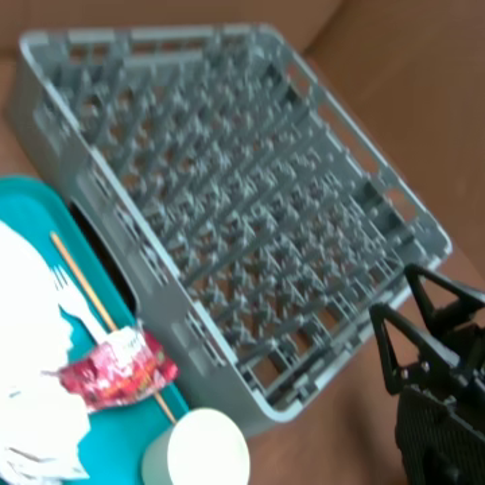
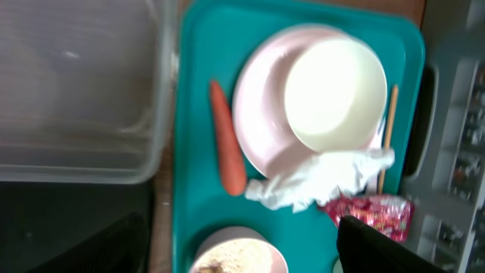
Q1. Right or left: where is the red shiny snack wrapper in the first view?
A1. Left.

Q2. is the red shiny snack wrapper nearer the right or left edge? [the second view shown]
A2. Right.

